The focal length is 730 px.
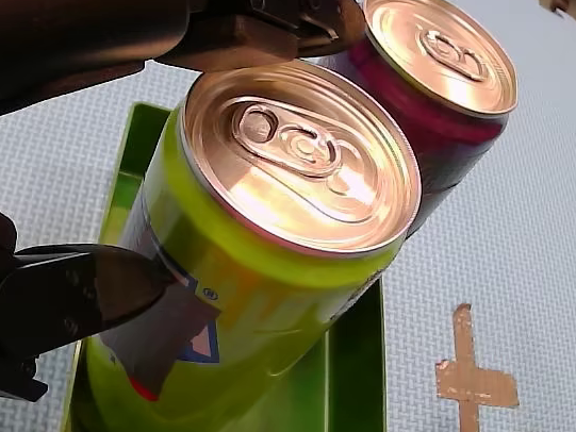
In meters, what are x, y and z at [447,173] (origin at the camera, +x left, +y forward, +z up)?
(-0.044, 0.193, 0.012)

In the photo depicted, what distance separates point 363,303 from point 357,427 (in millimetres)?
50

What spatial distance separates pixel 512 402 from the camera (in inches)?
12.66

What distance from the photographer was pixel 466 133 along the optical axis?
18.3 cm

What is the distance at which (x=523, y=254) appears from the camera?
1.257 feet

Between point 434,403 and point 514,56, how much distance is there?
0.315 metres

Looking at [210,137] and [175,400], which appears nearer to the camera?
[210,137]

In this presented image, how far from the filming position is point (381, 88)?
17.9 centimetres

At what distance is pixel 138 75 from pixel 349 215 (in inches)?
9.16

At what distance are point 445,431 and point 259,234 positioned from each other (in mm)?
205

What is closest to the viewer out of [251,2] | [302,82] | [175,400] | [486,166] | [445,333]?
[251,2]

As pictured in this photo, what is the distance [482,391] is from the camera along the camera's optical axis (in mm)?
319

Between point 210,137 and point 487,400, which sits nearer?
point 210,137

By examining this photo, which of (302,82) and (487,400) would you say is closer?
(302,82)

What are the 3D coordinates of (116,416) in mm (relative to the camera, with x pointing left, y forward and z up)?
(53, 209, -62)

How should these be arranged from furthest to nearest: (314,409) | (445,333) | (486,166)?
(486,166)
(445,333)
(314,409)

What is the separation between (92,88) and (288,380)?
0.167 m

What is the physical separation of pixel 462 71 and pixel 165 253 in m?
0.097

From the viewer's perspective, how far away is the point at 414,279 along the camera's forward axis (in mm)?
341

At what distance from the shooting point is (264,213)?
134mm

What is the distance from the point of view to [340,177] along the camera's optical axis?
5.79 inches

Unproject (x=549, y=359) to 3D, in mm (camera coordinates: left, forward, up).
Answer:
(-140, 347, -74)

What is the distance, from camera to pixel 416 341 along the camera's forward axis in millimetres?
321
